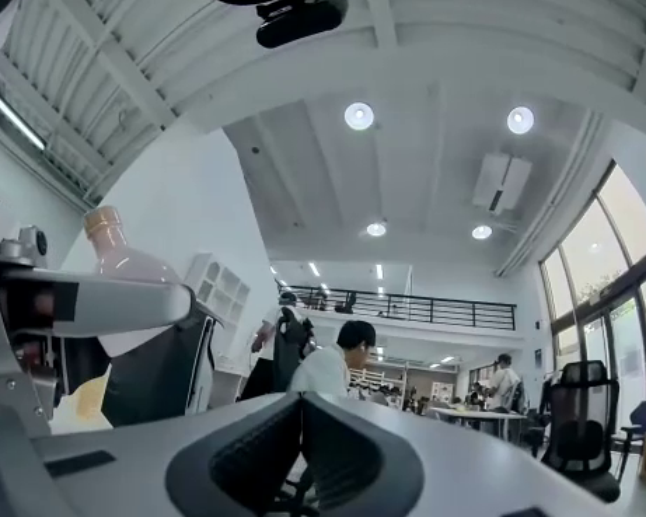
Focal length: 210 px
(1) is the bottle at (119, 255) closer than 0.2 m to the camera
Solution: yes
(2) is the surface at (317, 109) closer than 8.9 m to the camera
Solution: yes
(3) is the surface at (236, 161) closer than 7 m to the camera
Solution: yes
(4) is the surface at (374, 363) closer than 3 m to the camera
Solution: no
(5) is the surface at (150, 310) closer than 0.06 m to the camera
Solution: no
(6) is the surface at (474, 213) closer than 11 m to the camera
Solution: yes
